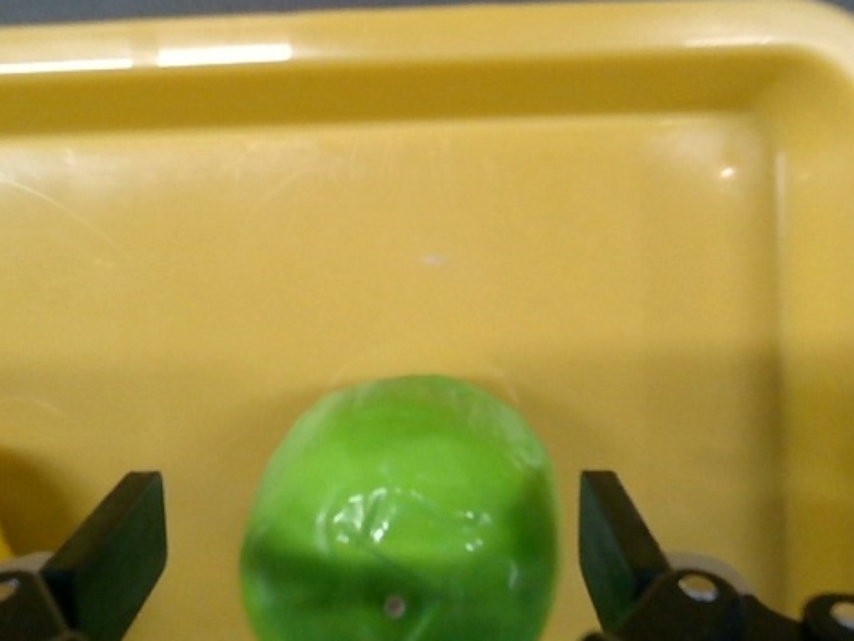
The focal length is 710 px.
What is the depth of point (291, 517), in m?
0.147
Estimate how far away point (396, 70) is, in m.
0.180
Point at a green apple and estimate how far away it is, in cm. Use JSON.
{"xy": [400, 528], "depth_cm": 14.0}
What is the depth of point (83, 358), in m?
0.204
